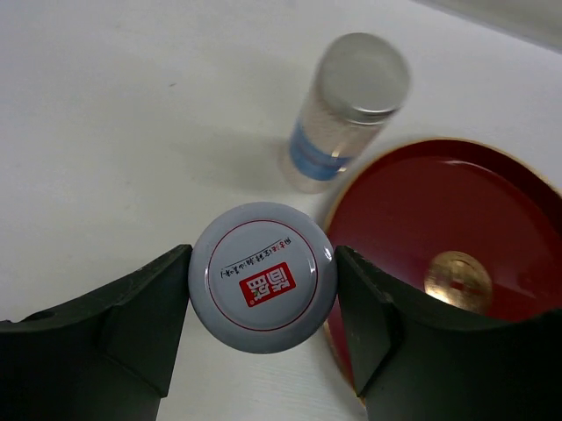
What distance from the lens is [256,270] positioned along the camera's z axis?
0.417ft

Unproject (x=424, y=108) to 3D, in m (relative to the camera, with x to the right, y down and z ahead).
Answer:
(0.172, -0.123, 0.391)

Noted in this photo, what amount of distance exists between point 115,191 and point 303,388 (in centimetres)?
24.4

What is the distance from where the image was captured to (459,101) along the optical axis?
0.401 meters

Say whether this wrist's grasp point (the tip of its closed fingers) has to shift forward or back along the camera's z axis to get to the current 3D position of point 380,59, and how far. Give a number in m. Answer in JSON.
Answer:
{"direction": "forward", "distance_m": 0.061}

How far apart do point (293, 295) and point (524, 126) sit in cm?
42.6

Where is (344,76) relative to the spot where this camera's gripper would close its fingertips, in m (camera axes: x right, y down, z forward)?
(0.047, -0.100, 0.056)

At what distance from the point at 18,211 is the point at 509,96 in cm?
54.5

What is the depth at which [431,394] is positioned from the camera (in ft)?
0.207

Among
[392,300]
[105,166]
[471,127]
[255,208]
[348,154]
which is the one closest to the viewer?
[392,300]

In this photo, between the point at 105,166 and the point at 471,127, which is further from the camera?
the point at 471,127

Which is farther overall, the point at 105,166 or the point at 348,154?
the point at 105,166

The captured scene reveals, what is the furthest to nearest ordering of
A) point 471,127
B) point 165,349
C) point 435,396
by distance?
1. point 471,127
2. point 165,349
3. point 435,396

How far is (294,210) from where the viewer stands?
0.447ft

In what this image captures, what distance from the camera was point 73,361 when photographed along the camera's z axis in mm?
62

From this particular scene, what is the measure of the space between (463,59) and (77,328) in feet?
1.629

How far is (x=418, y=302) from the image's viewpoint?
3.29 inches

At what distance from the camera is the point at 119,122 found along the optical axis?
33.3 cm

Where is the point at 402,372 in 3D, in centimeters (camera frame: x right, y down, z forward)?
(2.7, 3.4, 7.3)

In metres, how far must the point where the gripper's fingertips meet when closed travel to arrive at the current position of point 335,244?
0.189

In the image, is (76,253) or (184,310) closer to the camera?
(184,310)

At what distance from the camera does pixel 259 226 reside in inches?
5.18

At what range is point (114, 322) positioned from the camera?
0.255 ft

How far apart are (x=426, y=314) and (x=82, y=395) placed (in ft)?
0.239

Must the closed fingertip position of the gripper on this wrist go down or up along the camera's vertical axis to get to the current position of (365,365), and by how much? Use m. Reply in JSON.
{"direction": "down", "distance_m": 0.028}

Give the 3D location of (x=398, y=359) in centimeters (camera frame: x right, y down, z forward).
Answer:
(2.7, 3.2, 7.5)
